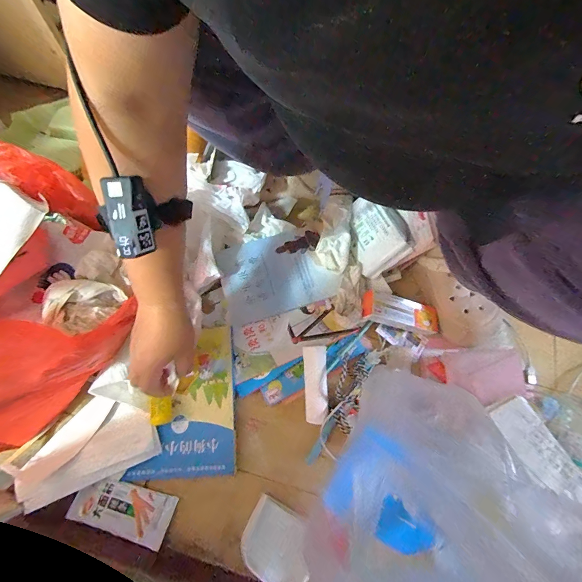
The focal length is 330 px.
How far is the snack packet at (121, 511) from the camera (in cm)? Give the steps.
Edges: (78, 492), (169, 526)
Actual span: about 13.7 cm
Span in pixels = sqrt((169 - 78)^2 + (526 - 492)^2) = 97 px
Depth = focal length * actual span / span in pixels = 330 * 13.7 / 97 = 46.6 cm
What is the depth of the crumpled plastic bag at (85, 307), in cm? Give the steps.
Edges: (43, 299), (129, 299)
Actual span: about 11.2 cm
Span in pixels = 129 - 43 = 86 px
Depth = focal length * actual span / span in pixels = 330 * 11.2 / 86 = 43.0 cm
